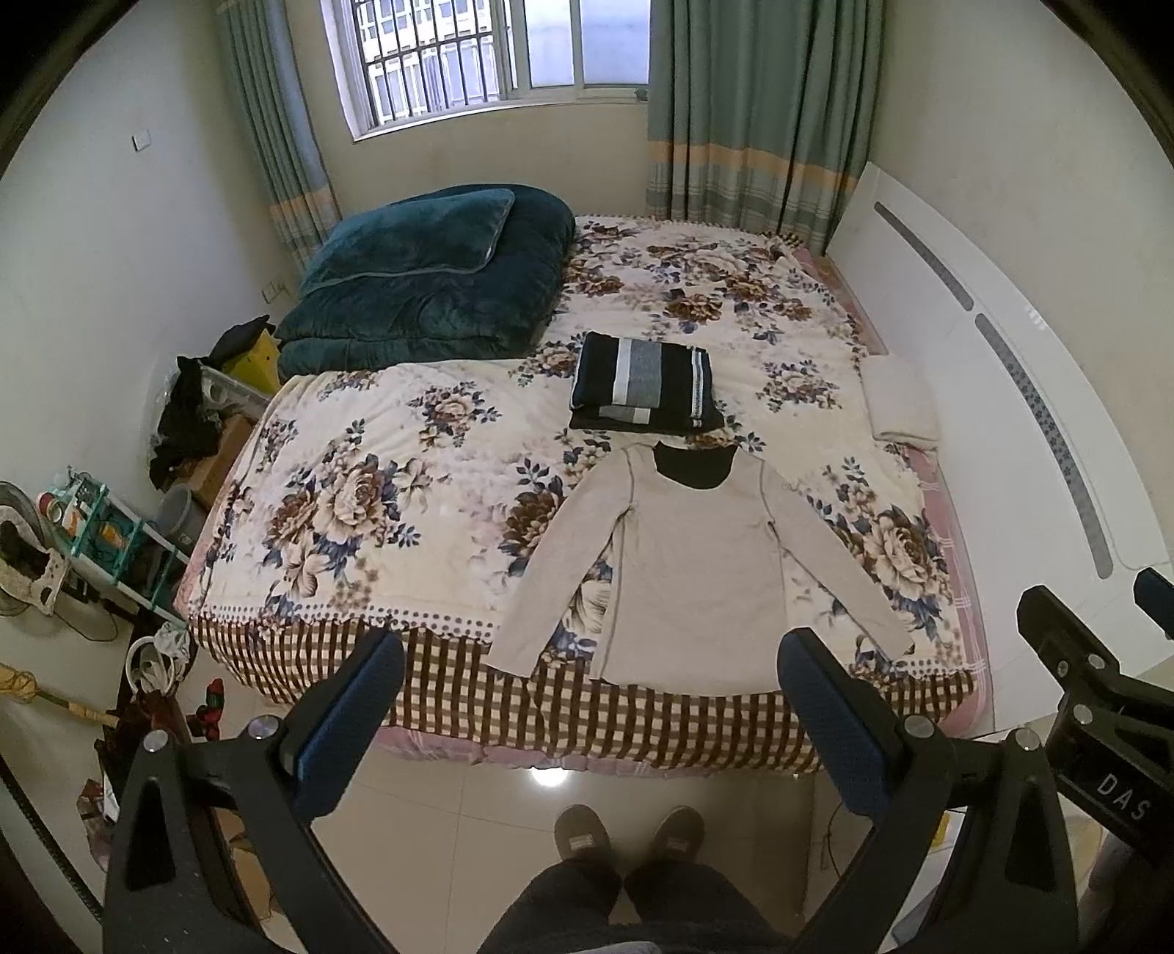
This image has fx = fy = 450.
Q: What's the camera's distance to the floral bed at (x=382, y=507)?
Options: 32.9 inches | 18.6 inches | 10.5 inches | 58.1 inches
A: 32.9 inches
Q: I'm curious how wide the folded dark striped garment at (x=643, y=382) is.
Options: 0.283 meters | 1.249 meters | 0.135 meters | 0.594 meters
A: 0.283 meters
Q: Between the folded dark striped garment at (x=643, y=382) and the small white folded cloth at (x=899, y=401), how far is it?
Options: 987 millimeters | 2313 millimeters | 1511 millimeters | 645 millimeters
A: 645 millimeters
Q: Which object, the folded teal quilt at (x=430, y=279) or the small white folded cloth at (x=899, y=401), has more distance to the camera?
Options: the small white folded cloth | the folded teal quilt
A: the folded teal quilt
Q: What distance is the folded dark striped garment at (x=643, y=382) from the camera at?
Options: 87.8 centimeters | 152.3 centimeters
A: 87.8 centimeters
